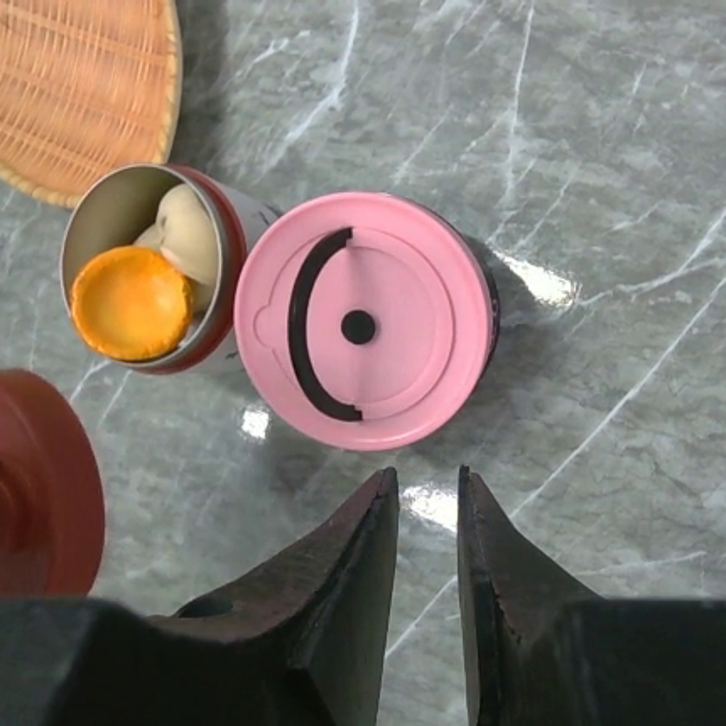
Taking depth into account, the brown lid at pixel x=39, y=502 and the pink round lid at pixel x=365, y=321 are 156 millimeters apart.
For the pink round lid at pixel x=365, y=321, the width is 121 millimeters.
